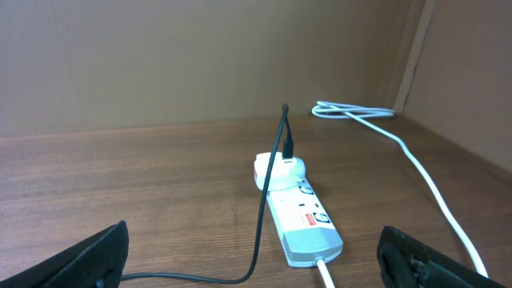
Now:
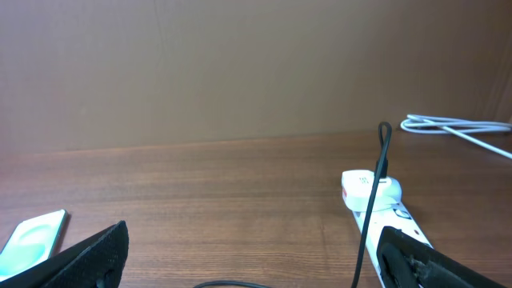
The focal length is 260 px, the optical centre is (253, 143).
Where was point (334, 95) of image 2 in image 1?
[251, 81]
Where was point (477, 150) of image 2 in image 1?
[369, 132]
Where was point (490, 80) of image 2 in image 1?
[380, 72]
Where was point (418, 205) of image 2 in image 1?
[321, 181]
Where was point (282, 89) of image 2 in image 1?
[199, 73]
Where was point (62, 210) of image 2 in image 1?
out of view
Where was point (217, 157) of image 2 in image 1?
[129, 145]
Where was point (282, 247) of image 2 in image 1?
[194, 232]
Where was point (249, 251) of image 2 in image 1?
[159, 240]
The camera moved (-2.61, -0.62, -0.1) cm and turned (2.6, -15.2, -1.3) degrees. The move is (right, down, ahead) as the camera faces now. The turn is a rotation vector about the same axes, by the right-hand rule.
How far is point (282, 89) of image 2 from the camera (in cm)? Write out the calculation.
Match in image 1: (199, 73)
Lens distortion: small
Without the rotation = (199, 73) rotated by (-2.6, 15.2, 1.3) degrees = (270, 86)
Disparity in x = 270 − 282 = -12 px
Pixels from centre = 270 − 253 = 17 px
Depth = (focal length × move right − pixels from centre × move ahead) / disparity = (260 × (-2.61) − 17 × (-0.1)) / (-12) = (-678.6 − (-1.7)) / (-12) = -676.9 / (-12) = 56.4 cm
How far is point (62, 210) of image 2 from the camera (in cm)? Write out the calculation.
Match in image 1: out of view, so can't triangulate
Estimated depth ≈ 42.2 cm
